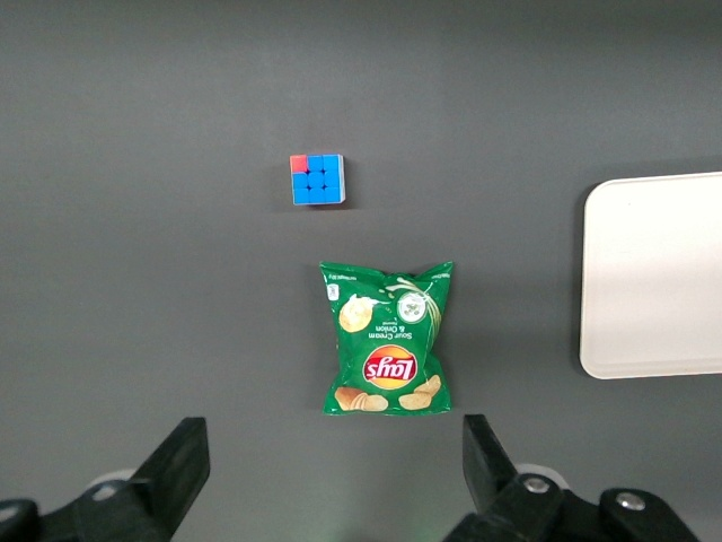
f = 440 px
**The spot at pixel (60,382) — depth? (Unit: mm)**
The camera is 608 mm from the spot at pixel (60,382).

**Estimate depth: the spot at pixel (433,341). (Unit: mm)**
568 mm or so.

**From the camera, how far is the spot at pixel (480,286)? (Unit: mm)**
Somewhere near 570 mm.

**Guess how far the spot at pixel (381,306) is from the lens. (Unit: mm)**
Approximately 528 mm.

**Let me check the distance from the spot at pixel (411,286) to the spot at pixel (315,277). (Unit: mm)**
They're about 129 mm apart.

**If I'm looking through this camera, how far away is the spot at pixel (411,286)? (Unit: mm)**
Depth: 531 mm.

**What's the depth to the spot at pixel (315,277)? (Unit: mm)**
Maybe 574 mm.

